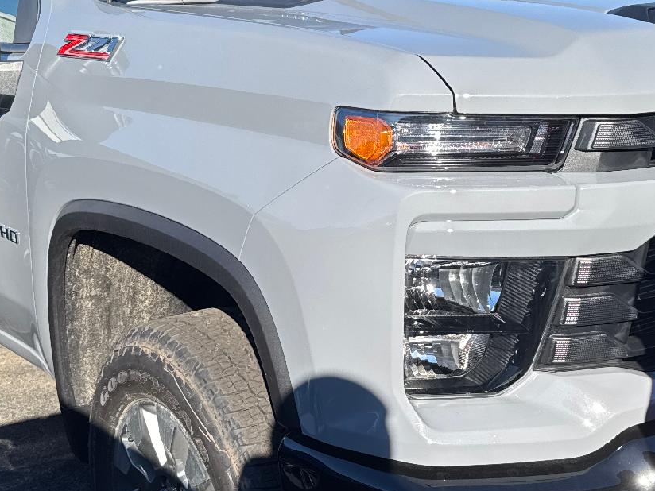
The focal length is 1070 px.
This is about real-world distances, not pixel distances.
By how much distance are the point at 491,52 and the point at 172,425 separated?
1043 millimetres

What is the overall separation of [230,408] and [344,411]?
300mm

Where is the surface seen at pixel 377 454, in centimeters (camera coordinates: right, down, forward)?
(9, 35, 180)

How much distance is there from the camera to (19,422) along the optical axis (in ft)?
13.9

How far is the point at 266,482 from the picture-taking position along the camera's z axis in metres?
2.01

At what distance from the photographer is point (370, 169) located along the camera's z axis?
70.3 inches

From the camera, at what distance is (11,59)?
2934 millimetres

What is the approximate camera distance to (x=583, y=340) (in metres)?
1.80

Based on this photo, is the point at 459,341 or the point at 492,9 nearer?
the point at 459,341

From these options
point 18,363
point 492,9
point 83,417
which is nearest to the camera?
point 492,9

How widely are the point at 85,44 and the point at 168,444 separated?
3.25ft

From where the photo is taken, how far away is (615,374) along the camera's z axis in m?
1.82

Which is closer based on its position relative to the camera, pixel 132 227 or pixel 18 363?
pixel 132 227

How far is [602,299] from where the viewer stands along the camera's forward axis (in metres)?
1.79

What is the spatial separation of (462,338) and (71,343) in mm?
1349

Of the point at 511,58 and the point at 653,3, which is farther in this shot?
the point at 653,3

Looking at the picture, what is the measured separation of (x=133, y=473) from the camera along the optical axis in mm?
2479

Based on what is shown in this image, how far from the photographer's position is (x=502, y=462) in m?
1.75

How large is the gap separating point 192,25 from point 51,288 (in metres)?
0.85

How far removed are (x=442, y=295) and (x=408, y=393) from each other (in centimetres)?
17

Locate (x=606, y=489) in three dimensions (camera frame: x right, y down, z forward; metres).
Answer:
(0.46, 0.40, 1.74)

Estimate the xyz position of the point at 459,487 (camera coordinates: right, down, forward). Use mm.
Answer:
(215, 392, 1738)

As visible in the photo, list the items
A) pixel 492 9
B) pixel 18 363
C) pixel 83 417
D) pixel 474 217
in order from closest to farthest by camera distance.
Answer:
pixel 474 217 < pixel 492 9 < pixel 83 417 < pixel 18 363
